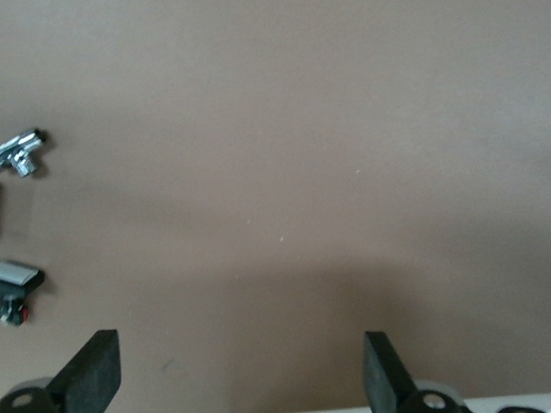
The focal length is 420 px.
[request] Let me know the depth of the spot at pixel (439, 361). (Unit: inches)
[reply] 16.4 inches
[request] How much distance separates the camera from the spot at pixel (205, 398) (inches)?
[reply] 17.4 inches
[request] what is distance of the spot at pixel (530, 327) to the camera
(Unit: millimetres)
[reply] 405 millimetres
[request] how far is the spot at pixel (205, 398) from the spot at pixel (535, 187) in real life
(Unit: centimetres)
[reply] 38.8 centimetres
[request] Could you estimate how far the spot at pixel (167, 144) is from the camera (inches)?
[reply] 15.4 inches
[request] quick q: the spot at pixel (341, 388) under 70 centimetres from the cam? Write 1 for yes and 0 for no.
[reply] 1
